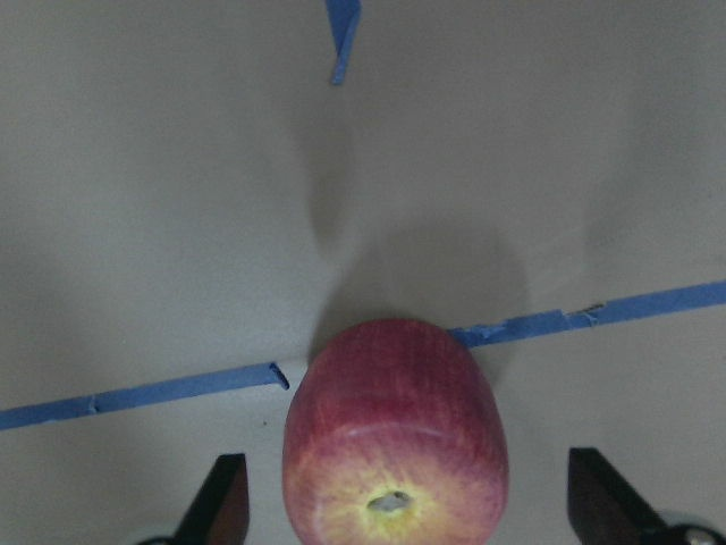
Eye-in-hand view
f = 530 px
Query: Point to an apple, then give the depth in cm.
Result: 391,436, 14.7 cm
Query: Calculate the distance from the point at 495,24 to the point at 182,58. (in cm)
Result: 9.4 cm
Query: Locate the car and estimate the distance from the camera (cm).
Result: Not in frame
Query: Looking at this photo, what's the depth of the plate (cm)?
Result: Can't see any plate
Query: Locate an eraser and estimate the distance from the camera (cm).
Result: Eraser not visible
